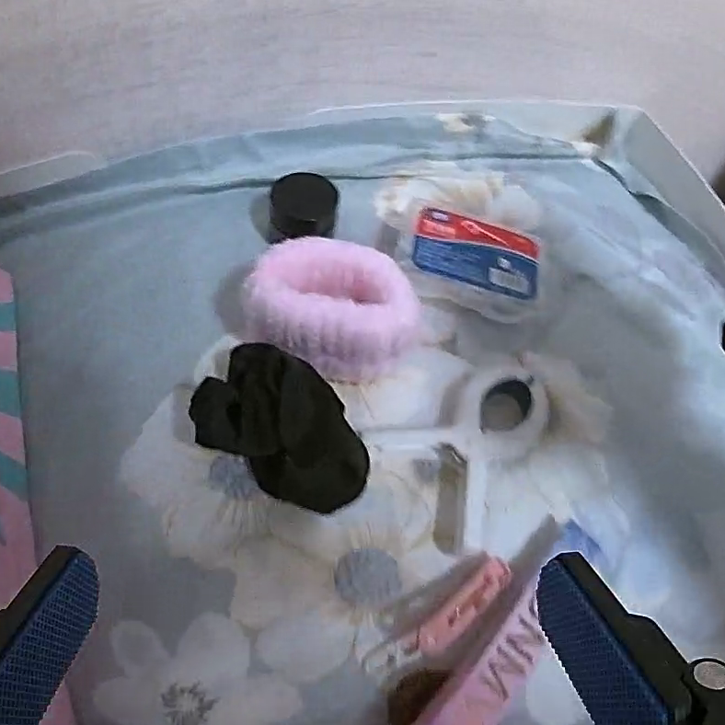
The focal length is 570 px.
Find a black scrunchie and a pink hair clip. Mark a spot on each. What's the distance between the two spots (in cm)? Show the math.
Black scrunchie: pixel (283, 435), depth ≈ 20.5 cm
Pink hair clip: pixel (458, 601), depth ≈ 22.0 cm
Difference in the image plane ≈ 9.8 cm
Depth difference = 22.0 − 20.5 = 1.5 cm
Distance = √(difference in the image plane² + depth difference²) = √(9.8² + 1.5²) = 9.9 cm
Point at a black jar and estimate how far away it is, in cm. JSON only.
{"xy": [304, 205], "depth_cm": 27.9}
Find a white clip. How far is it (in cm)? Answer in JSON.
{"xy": [490, 426], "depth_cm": 25.8}
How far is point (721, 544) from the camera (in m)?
0.25
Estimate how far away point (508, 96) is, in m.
0.33
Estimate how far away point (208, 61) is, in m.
0.25
